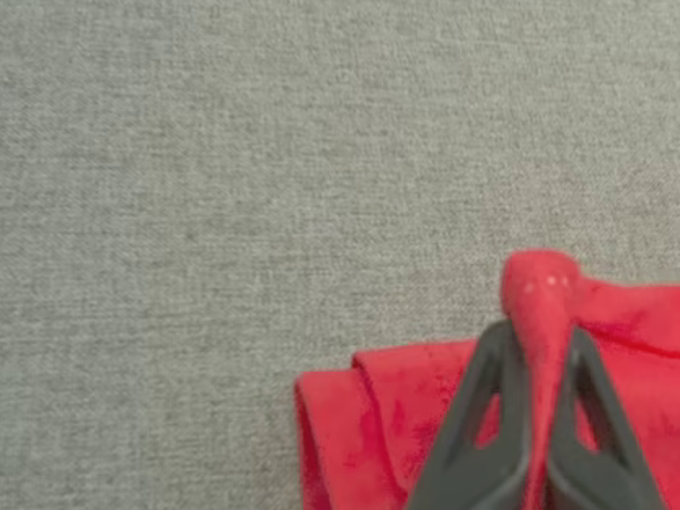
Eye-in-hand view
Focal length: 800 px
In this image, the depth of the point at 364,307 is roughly 16.7 centimeters.
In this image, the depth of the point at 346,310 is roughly 16.6 centimeters.
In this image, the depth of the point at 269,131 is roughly 18.9 centimeters.
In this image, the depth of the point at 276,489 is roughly 14.6 centimeters.
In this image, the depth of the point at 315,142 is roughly 18.9 centimeters.
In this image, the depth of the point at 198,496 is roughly 14.5 centimeters.
